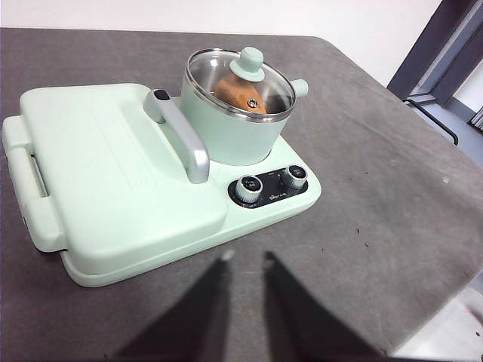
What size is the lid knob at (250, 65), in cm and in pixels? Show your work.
Actual size ≈ 4.2 cm
Endpoints: (240, 55), (263, 78)
Size in the image = √((263 - 240)² + (78 - 55)²) = 33 px
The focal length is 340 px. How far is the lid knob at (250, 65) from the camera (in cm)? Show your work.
Depth = focal length · actual size / size in the image = 340 · 4.2 / 33 = 43.3 cm
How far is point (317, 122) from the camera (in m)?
0.75
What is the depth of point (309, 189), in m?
0.50
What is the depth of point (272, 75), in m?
0.50
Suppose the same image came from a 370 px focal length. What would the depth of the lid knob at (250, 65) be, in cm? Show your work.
Depth = focal length · actual size / size in the image = 370 · 4.2 / 33 = 47.1 cm
